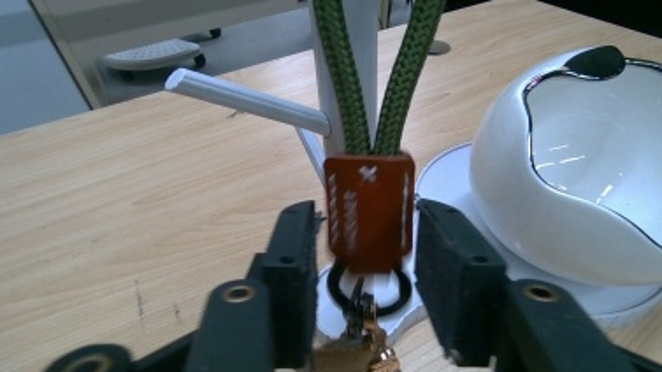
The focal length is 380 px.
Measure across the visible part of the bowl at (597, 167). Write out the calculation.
Real size ≈ 12.3 cm
Opposite edges: (585, 48), (585, 283)
Apparent size = 283 - 48 = 235 px
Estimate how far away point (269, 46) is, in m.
1.868
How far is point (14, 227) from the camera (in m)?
0.298
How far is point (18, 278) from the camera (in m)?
0.263
